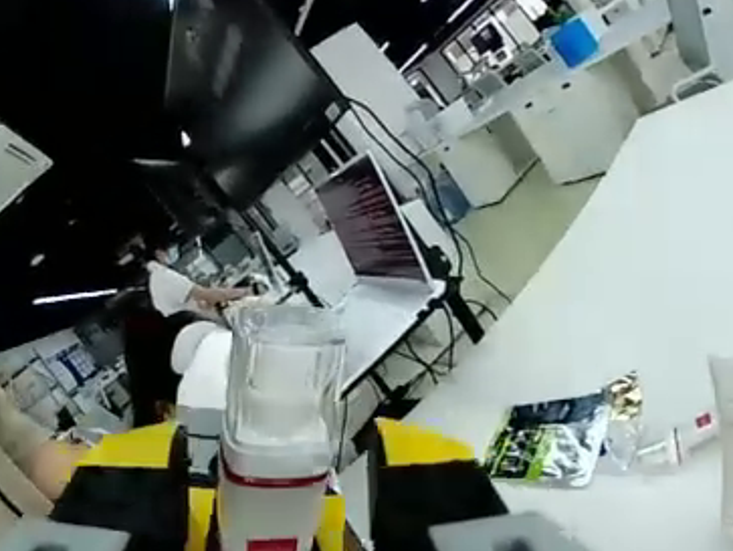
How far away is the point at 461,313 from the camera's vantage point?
885mm

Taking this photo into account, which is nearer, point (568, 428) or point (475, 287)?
point (568, 428)

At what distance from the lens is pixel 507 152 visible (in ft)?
12.060

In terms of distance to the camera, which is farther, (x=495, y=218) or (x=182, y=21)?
(x=495, y=218)

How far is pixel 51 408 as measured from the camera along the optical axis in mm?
4166

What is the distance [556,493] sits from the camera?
0.361m

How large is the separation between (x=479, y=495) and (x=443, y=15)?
20.166 feet

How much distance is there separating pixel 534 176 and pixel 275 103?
11.673 ft

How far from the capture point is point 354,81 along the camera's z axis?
436.1 centimetres

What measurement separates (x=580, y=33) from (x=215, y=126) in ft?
8.337

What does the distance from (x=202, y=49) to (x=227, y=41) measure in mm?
99

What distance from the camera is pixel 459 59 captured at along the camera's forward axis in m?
5.209

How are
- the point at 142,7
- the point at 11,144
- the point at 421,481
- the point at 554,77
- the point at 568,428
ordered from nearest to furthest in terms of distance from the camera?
1. the point at 421,481
2. the point at 568,428
3. the point at 11,144
4. the point at 142,7
5. the point at 554,77

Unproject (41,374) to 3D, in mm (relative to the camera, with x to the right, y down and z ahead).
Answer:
(-4139, 1432, 4259)

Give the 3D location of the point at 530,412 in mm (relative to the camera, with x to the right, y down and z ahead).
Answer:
(212, 173, 491)

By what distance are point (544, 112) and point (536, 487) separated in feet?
9.242

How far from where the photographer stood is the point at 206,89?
2.277 feet

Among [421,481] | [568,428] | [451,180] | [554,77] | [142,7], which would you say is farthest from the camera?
[451,180]

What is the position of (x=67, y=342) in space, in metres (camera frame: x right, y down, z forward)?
(-3.959, 1.006, 4.662)

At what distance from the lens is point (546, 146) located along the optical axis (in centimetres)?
284.2

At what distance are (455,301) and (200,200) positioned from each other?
1273 mm

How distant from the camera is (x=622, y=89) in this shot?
2.221m

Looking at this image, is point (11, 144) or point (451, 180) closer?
point (11, 144)
